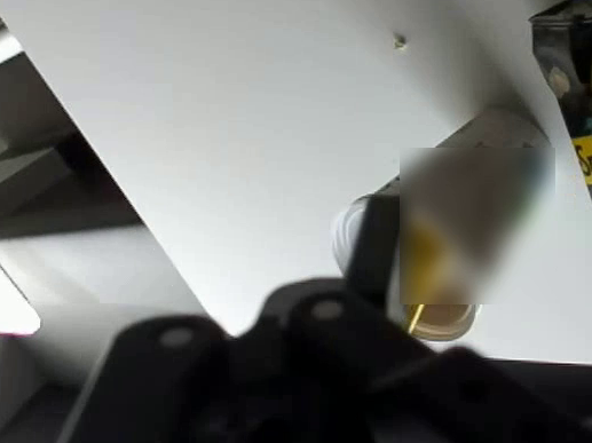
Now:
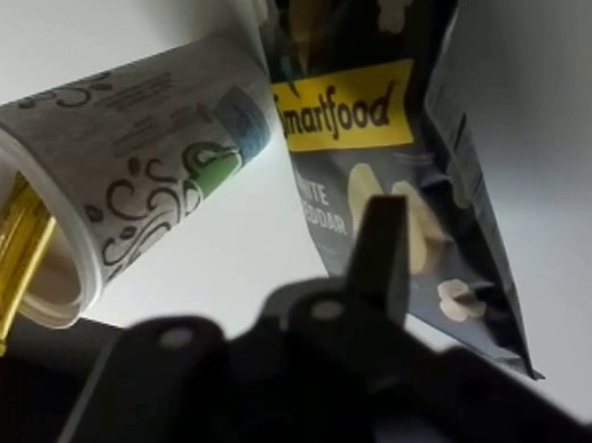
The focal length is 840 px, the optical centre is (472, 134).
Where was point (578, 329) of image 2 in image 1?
out of view
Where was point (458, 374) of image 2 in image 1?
on the gripper
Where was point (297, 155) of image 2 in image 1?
out of view
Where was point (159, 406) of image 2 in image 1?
on the gripper
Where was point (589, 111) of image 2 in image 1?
out of view
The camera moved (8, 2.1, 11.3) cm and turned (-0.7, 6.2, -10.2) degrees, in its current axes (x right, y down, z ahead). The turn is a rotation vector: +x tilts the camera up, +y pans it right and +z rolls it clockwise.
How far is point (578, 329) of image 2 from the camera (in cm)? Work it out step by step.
In image 1: out of view, so can't triangulate
Depth ~ 34.4 cm
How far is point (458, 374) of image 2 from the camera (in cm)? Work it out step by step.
In image 1: it moves with the camera, so can't triangulate
Depth ~ 9.4 cm
